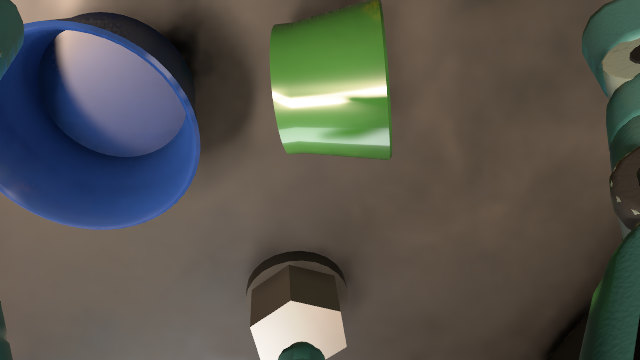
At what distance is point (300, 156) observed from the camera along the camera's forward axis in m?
0.233

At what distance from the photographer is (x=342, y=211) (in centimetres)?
25.2

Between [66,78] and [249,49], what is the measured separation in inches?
2.98

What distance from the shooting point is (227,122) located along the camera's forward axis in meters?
0.221

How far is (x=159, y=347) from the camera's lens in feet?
0.955

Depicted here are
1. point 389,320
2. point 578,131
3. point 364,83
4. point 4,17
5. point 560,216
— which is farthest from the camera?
point 389,320

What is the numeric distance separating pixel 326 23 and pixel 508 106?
0.107m

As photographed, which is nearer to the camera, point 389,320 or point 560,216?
point 560,216

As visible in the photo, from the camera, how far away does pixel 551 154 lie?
0.245 meters

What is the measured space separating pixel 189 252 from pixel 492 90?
0.557 ft

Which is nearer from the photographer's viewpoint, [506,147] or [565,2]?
[565,2]

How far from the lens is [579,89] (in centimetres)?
22.7

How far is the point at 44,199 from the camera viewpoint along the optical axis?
0.189 metres

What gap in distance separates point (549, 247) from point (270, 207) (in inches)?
6.26

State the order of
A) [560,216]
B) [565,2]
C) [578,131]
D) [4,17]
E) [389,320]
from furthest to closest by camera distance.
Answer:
[389,320] → [560,216] → [578,131] → [565,2] → [4,17]

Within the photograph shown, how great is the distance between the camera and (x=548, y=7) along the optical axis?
0.677ft

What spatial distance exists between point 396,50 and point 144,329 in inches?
8.17

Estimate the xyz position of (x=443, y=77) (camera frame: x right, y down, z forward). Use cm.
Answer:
(5.5, -4.6, 21.8)

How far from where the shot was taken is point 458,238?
0.878 ft

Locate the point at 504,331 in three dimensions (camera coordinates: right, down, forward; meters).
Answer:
(0.117, 0.096, 0.311)

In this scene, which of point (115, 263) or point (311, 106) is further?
point (115, 263)

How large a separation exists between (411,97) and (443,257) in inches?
3.92

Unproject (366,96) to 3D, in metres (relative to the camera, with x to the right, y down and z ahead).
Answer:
(0.015, -0.027, 0.159)
